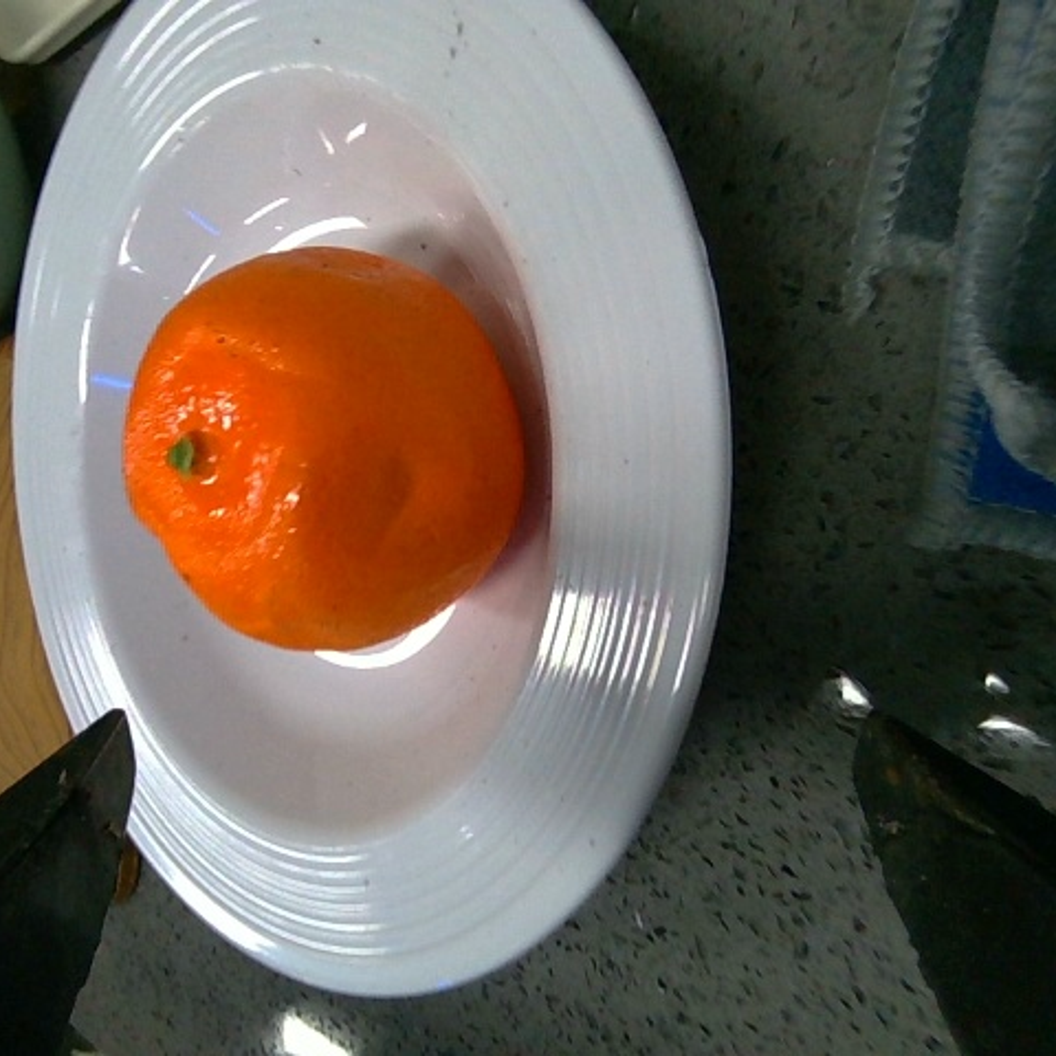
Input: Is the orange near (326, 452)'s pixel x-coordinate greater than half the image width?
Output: no
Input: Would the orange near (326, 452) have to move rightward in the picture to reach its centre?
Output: yes
